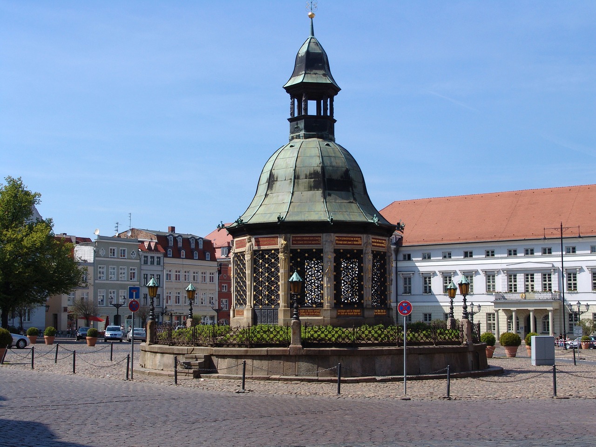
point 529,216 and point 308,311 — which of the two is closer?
point 308,311

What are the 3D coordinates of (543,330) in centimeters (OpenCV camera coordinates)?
(2276, 995, 7125)

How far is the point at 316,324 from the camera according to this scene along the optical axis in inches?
1051

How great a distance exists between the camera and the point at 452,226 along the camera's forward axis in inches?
3063

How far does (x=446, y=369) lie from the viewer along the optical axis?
24.5m

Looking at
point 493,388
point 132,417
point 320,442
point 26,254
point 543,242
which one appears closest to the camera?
point 320,442

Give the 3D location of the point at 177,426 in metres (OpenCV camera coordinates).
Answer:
(-2.16, 3.65, 13.81)

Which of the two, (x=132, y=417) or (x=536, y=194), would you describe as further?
(x=536, y=194)

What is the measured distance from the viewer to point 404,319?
21.3m

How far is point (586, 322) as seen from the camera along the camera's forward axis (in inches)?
2616

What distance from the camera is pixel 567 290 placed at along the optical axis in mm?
70875

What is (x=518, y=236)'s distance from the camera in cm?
7250

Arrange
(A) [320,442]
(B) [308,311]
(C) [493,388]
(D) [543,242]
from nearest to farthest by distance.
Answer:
(A) [320,442] → (C) [493,388] → (B) [308,311] → (D) [543,242]

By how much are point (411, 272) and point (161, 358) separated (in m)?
56.6

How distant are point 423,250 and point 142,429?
221ft

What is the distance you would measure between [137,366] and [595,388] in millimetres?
15615

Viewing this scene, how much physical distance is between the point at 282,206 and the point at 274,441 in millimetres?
16633

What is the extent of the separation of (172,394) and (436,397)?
6.68 metres

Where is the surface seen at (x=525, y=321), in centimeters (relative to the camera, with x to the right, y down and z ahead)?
(2144, 922, 7231)

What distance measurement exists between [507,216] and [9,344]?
51.3m

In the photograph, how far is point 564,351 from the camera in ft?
170

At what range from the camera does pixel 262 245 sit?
27.8 metres

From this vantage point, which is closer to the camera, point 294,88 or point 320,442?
point 320,442
